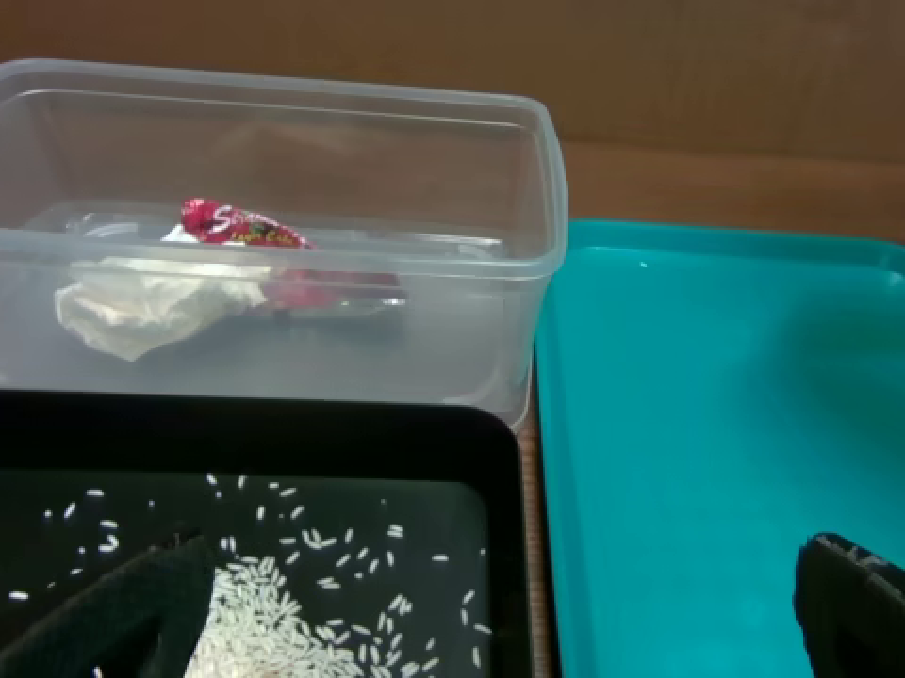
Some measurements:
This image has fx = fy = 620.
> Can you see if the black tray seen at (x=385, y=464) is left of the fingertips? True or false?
true
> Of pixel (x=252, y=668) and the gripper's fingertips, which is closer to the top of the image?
the gripper's fingertips
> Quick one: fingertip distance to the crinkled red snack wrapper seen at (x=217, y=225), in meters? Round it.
about 0.30 m
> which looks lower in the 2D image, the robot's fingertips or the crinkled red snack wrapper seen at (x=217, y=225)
the robot's fingertips
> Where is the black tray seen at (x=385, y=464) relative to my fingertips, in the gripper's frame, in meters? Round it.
0.05 m to the left, 0.09 m down, 0.15 m forward
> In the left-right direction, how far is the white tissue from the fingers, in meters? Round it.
0.16 m to the left
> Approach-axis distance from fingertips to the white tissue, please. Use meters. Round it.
about 0.17 m
